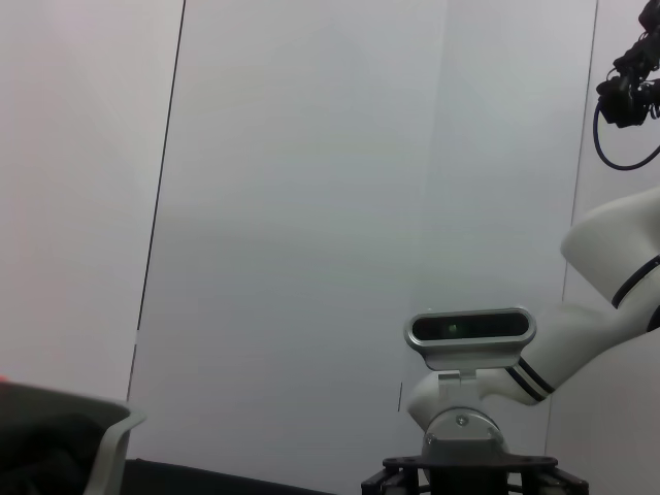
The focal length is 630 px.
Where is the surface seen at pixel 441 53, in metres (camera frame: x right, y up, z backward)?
(0.173, 0.289, -0.924)

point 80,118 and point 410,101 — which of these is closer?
point 80,118

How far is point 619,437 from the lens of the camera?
0.967 m

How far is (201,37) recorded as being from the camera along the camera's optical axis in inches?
35.47

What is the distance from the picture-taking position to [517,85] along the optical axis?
36.92 inches

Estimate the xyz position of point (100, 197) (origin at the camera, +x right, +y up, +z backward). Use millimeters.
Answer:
(-271, 64, -769)

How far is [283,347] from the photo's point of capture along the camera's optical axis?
2.940ft

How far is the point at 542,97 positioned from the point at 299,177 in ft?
1.255

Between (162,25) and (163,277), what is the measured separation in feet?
1.130

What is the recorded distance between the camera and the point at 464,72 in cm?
93.5

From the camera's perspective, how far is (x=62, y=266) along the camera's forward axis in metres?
0.721

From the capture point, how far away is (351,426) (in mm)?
891

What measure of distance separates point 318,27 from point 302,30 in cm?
2.3

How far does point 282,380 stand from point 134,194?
32.8 cm

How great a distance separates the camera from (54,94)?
0.661 metres

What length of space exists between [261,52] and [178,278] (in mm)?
346

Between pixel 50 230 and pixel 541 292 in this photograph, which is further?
pixel 541 292

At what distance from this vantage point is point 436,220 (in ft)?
3.017

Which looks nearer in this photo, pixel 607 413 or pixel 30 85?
pixel 30 85

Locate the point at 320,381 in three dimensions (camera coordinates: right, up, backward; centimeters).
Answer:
(-0.4, -18.6, -89.4)

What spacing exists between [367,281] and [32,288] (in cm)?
43.6
